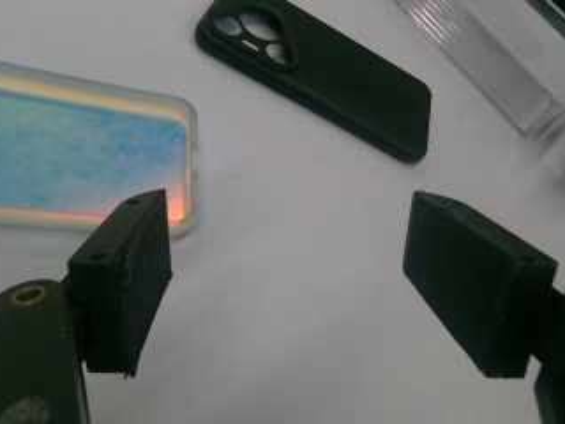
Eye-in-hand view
How far away does the black phone case at <316, 68> sit from the point where this was shot?
[1] 0.25 metres
[2] 0.38 metres
1
Tell which is farther away: the spot at pixel <442, 99> or the spot at pixel <188, 223>.
[1] the spot at pixel <442, 99>
[2] the spot at pixel <188, 223>
1
The spot at pixel <108, 159> and the spot at pixel <403, 48>: how much farther off is the second one?
[1] 0.09 metres
[2] 0.06 metres
[3] 0.23 metres
[4] 0.15 metres
4
